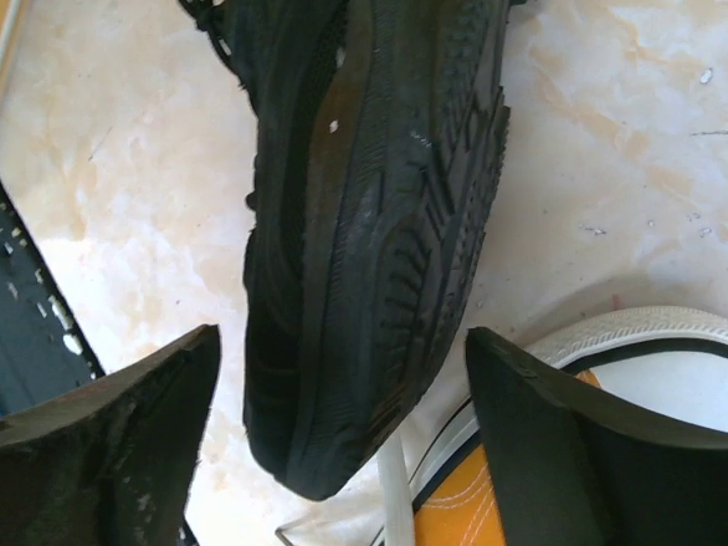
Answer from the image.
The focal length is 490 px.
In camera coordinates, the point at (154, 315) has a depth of 9 in.
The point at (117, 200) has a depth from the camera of 9 in.
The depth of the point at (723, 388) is 6 in.
